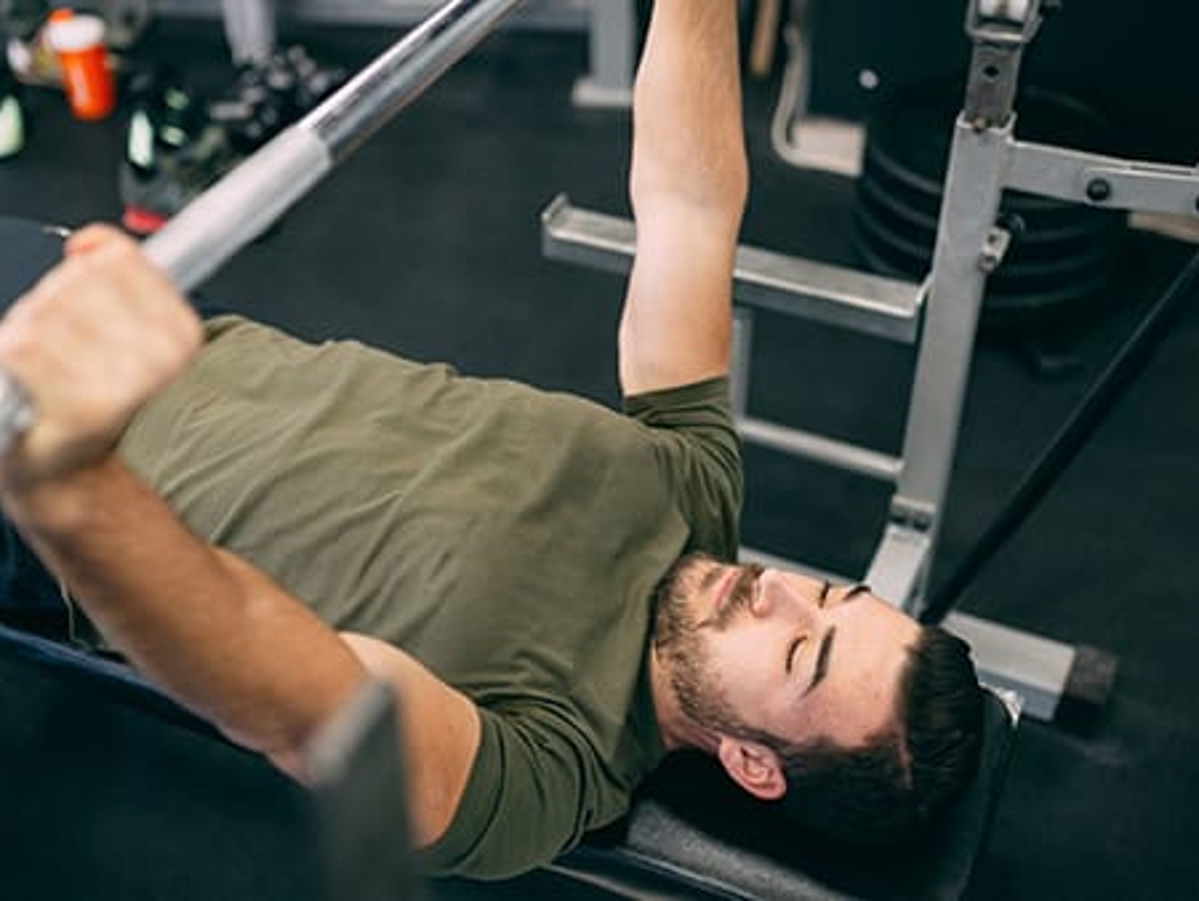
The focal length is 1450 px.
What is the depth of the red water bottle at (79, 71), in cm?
365.0
